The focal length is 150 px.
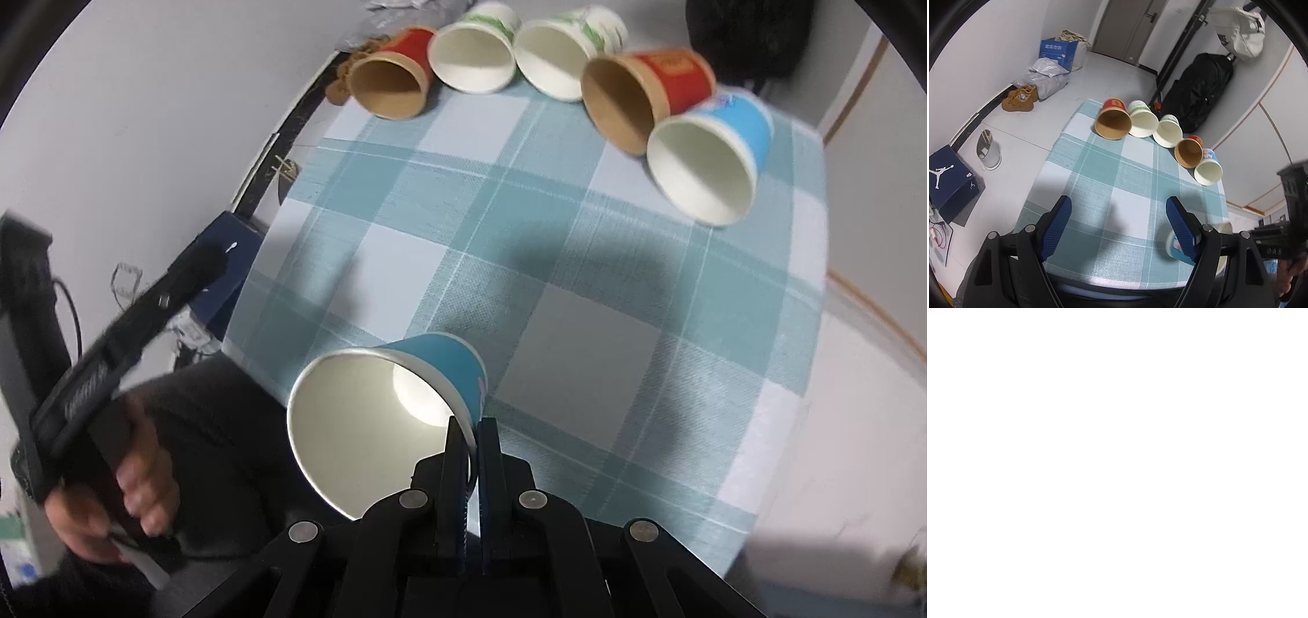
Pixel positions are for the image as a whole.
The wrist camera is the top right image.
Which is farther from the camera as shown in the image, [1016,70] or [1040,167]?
[1016,70]

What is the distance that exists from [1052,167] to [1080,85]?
124.3cm

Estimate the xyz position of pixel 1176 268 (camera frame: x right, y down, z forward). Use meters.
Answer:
(0.098, 0.180, 0.183)

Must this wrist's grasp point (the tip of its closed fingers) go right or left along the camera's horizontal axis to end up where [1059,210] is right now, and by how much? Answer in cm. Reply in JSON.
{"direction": "left", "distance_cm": 3.8}

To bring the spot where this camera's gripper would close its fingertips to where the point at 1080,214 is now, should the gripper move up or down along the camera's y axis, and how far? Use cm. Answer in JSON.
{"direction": "down", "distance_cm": 4.1}

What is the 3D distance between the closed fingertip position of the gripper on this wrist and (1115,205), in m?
0.099

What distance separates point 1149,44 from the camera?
1.804 m

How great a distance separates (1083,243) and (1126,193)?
111mm

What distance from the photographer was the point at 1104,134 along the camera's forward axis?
301 mm

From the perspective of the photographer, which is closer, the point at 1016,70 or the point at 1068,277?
the point at 1068,277

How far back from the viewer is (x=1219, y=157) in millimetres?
518

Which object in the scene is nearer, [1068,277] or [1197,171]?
[1068,277]

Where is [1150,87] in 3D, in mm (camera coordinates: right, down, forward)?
(428, -990, 1737)

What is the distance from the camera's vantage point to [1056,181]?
0.211m

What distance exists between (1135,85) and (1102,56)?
1.010m

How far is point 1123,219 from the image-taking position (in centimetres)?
21.4

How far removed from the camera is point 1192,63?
513 mm

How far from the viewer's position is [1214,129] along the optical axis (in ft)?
1.632

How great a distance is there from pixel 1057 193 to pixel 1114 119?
208 millimetres

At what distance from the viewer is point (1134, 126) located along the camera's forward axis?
331mm

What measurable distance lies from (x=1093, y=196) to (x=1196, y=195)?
23.1cm

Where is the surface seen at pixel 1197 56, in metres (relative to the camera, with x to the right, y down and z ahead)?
(0.381, -0.502, 0.484)

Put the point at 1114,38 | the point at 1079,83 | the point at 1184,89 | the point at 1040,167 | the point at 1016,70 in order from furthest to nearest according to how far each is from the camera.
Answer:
the point at 1114,38
the point at 1079,83
the point at 1016,70
the point at 1040,167
the point at 1184,89

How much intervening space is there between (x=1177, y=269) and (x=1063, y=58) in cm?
146.6

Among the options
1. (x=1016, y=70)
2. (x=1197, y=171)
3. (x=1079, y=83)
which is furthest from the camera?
(x=1079, y=83)

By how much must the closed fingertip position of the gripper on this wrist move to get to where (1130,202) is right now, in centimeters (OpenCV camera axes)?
(2.0, 3.3, 10.4)

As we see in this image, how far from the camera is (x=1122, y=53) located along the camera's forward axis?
6.646ft
